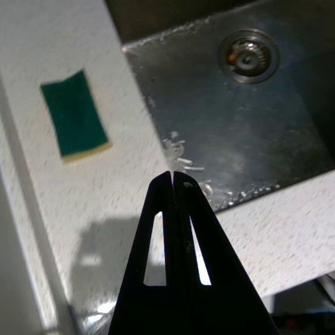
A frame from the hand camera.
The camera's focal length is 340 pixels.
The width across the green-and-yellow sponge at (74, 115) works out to 6 cm.
